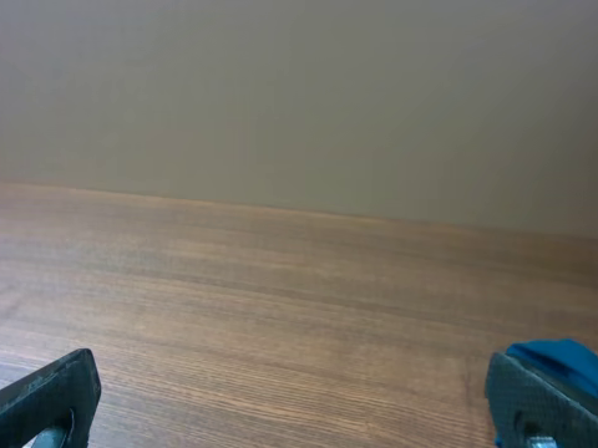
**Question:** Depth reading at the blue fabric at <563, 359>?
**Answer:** 0.321 metres

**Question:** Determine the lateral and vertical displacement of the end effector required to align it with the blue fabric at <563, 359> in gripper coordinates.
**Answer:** 0.209 metres right, 0.162 metres down

